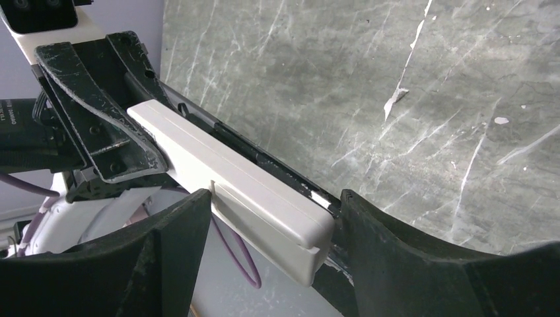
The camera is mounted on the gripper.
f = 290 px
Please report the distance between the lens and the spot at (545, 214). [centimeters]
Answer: The distance from the camera to the spot at (545, 214) comes out to 20.0 centimetres.
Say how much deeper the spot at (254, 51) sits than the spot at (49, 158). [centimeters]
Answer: The extra depth of the spot at (254, 51) over the spot at (49, 158) is 13.0 centimetres.
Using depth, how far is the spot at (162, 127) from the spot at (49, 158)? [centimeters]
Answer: The spot at (162, 127) and the spot at (49, 158) are 17.3 centimetres apart.
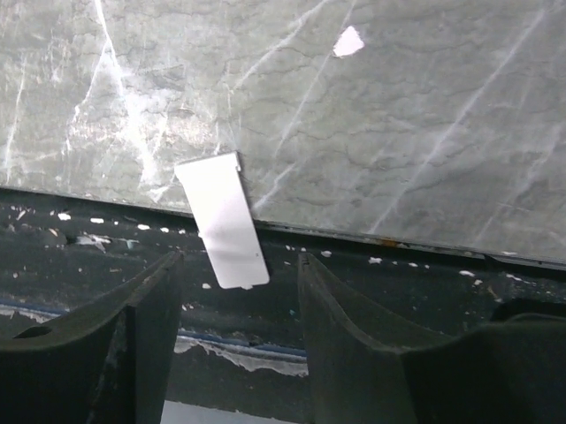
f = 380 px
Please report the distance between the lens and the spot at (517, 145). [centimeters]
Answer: The distance from the camera to the spot at (517, 145) comes out to 14.3 centimetres.
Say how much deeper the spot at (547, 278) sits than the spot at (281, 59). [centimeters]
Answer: The extra depth of the spot at (547, 278) over the spot at (281, 59) is 3.1 centimetres.
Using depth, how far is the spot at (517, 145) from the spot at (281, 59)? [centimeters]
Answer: The spot at (517, 145) and the spot at (281, 59) are 9.0 centimetres apart.
